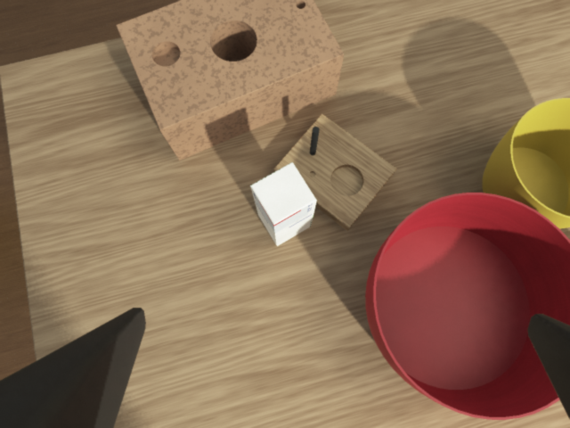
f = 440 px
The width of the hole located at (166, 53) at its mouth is 25 mm.
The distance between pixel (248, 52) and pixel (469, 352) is 349 mm.
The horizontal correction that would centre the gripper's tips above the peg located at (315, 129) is 162 mm.
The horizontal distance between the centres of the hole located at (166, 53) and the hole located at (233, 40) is 61 mm.
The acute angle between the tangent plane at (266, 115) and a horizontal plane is 90°.
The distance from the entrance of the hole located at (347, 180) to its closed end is 7 mm.
